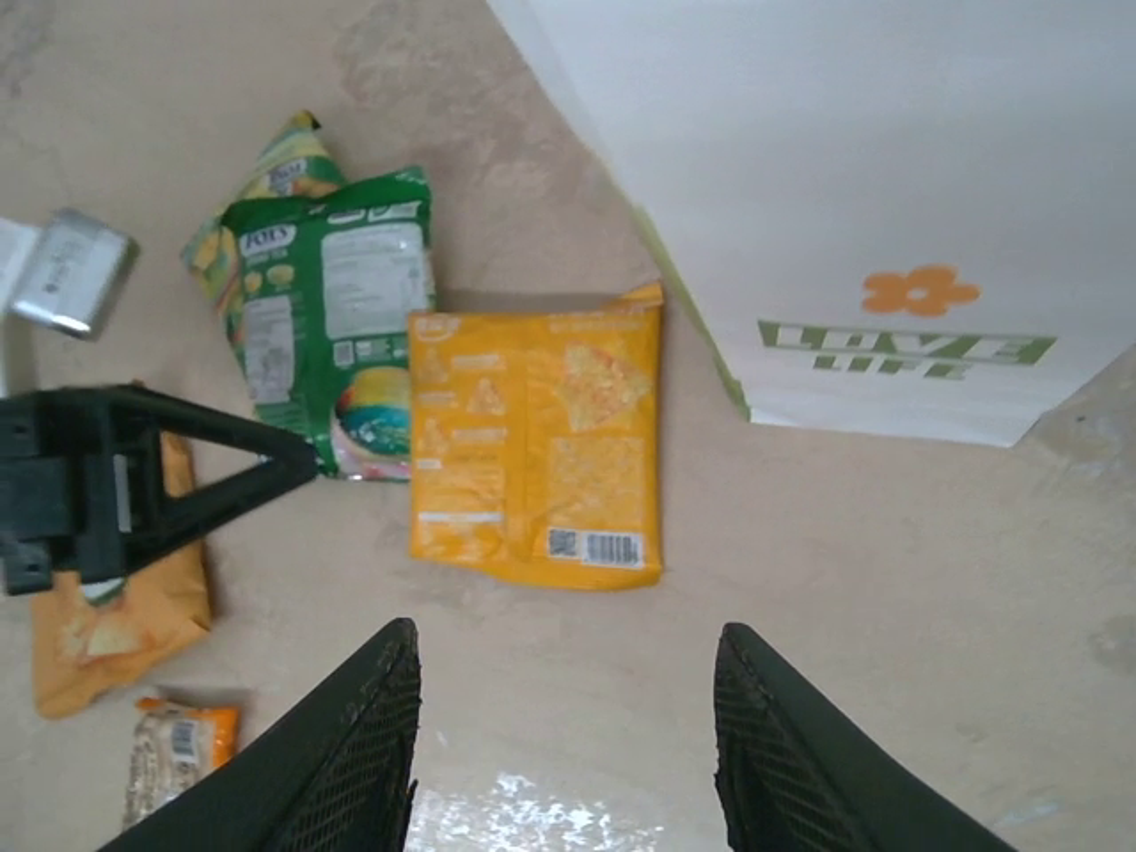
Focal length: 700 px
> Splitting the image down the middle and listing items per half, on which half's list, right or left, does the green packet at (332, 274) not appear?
Right.
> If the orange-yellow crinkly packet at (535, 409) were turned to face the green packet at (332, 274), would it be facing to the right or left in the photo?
Left.
